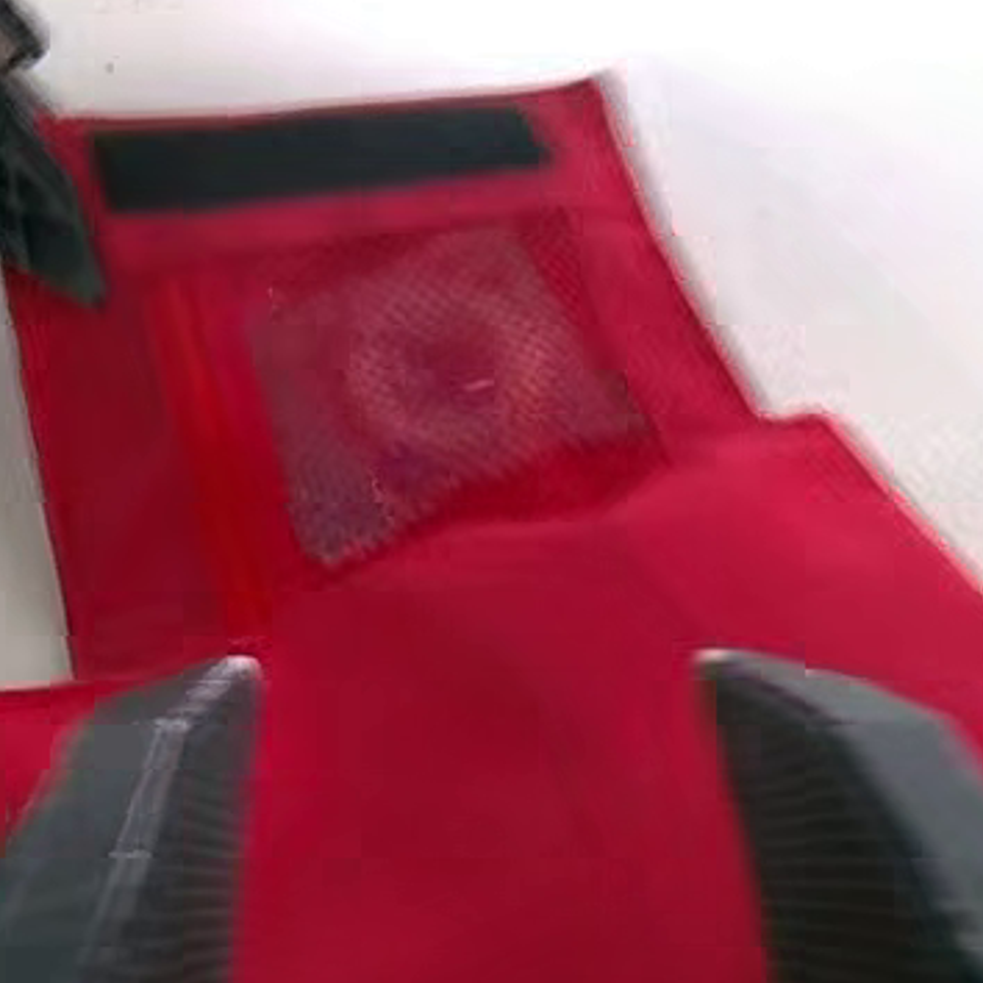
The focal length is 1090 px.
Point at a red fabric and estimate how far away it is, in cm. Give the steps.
Pixel: (309, 384)
Endpoints: (29, 410), (678, 286)
Span in the image = sqrt((678 - 29)^2 + (410 - 286)^2) = 661 px
Real span: about 18.7 cm
Distance = focal length * real span / span in the image = 1090 * 18.7 / 661 = 30.8 cm
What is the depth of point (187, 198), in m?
0.301
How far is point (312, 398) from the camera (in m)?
0.278
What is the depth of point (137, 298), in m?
0.290
